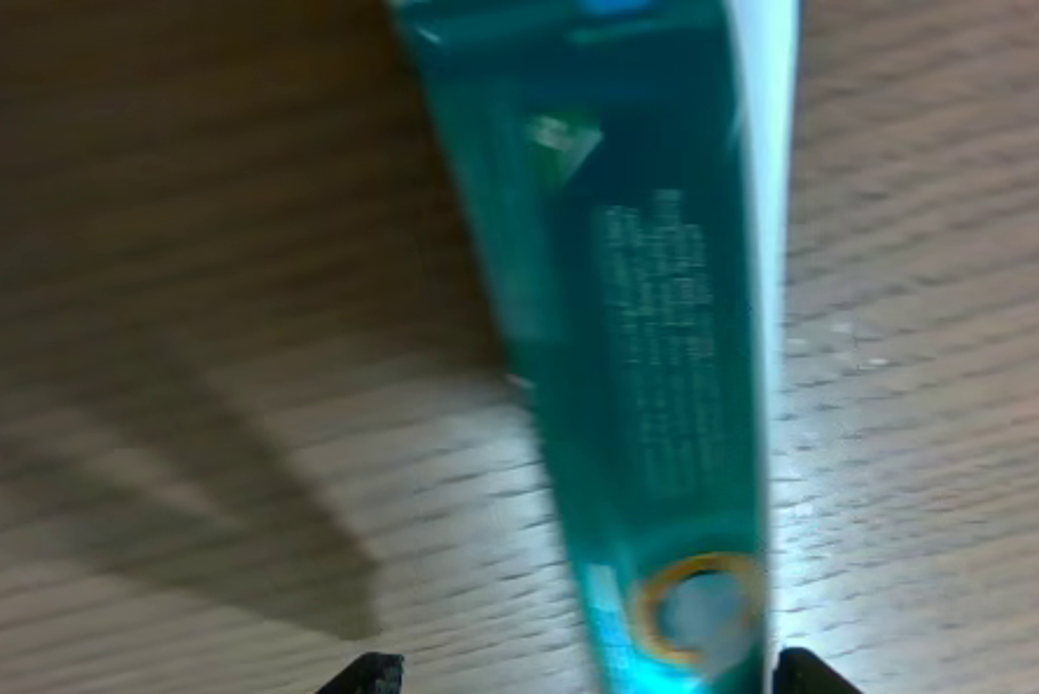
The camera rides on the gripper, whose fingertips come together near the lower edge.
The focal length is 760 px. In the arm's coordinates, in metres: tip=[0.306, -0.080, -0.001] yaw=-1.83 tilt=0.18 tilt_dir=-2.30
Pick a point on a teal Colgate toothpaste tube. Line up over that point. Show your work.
Teal Colgate toothpaste tube: at (612, 136)
Going straight down, the gripper lands at: (547, 620)
Offset right in the picture ≈ 0.003 m
Offset up in the picture ≈ 0.067 m
Picture right, in the arm's axes = (cos(yaw), sin(yaw)) = (cos(-1.83), sin(-1.83)) = (-0.256, -0.967)
Picture up, in the arm's axes = (-sin(yaw), cos(yaw)) = (0.967, -0.256)
Move = offset right × picture right + offset up × picture up = 0.003 × (-0.256, -0.967) + 0.067 × (0.967, -0.256) = (0.064, -0.020) m
Target = tip + move = (0.306, -0.080) + (0.064, -0.020) = (0.370, -0.100) m
Length of the move = √(0.064² + (-0.020)²) = 0.067 m
Lined up already (within 0.02 m)? 0.067 ≥ 0.02, so no
